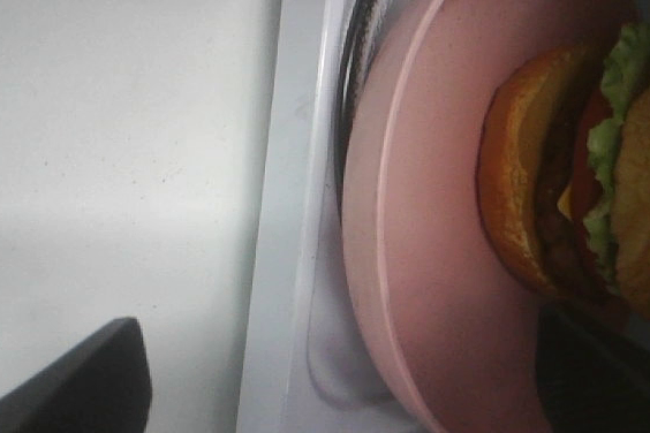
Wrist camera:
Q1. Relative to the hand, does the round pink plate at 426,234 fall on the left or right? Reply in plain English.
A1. The round pink plate at 426,234 is positioned to the gripper's right.

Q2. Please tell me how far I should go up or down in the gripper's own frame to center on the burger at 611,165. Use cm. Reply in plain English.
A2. Relative to where the jaws point in the wrist view, the burger at 611,165 is 1.5 centimeters up.

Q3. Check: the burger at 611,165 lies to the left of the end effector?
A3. Nope.

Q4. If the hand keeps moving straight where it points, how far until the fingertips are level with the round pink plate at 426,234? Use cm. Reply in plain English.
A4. Along the tool axis, the round pink plate at 426,234 sits beyond the tool tip by 10.3 centimeters.

